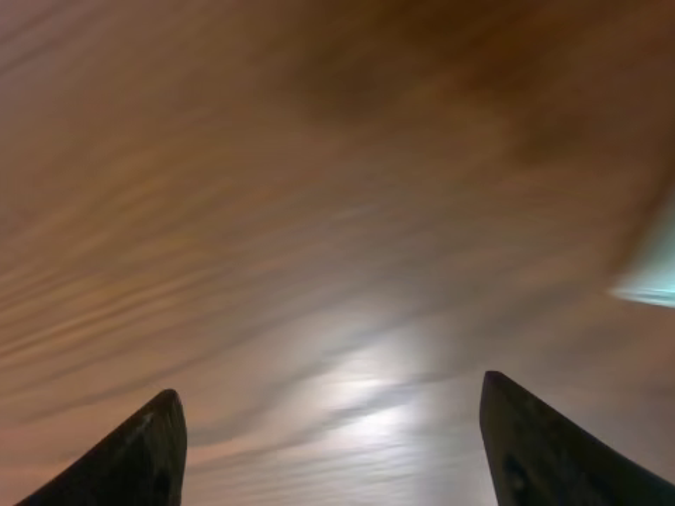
Depth reading at pixel <331, 260> in inches?
It's roughly 6.6 in from the lens.
For pixel <206, 426> and pixel <542, 162>, which is farther from the camera?
It would be pixel <206, 426>.
How far off is pixel <333, 115> from whoever took this picture in inches?
It's 6.1 in away.
How far away does pixel <139, 23> sit from the point where this was shot in inches?
Looks like 6.2 in.
Which sits further from the lens, pixel <215, 464> or pixel <518, 482>?
The farther one is pixel <215, 464>.
Measure the straight-line distance from pixel <518, 482> to pixel <215, 464>. Give it in inches.
Straight line: 6.5 in.
For the log: distance between pixel <331, 260> and pixel <542, 162> in inches?
~3.0 in
